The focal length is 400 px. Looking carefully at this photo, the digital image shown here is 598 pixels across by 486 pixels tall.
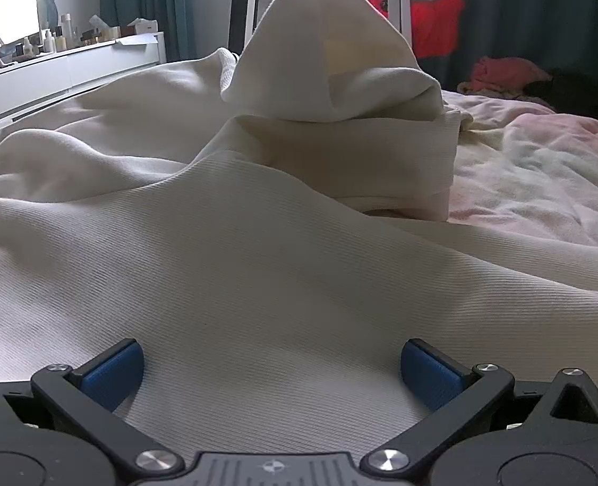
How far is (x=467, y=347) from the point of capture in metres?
0.143

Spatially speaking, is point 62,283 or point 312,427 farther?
point 62,283

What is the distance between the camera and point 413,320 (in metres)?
0.153

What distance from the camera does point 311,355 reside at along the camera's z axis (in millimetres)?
147

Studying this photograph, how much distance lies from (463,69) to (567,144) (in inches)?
42.65

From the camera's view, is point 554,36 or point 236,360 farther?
point 554,36

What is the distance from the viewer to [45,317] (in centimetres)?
14.9

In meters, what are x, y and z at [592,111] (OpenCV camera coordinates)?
(0.846, -0.374, 0.858)

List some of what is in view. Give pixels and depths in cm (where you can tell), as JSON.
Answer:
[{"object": "cream hoodie", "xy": [218, 263], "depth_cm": 16.9}, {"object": "mirror", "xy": [10, 0]}, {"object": "dresser", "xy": [32, 93], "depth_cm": 93.9}]

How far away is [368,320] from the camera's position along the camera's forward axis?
157 millimetres

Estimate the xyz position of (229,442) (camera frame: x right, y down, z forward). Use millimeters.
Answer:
(-22, 66, 118)

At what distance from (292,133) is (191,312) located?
116 mm

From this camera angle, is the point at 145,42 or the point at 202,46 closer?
the point at 145,42

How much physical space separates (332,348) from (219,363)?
43 millimetres

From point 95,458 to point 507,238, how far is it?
0.198 m

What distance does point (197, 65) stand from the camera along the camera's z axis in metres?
0.338

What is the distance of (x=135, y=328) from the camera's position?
0.490 feet

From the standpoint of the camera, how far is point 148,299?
157 mm
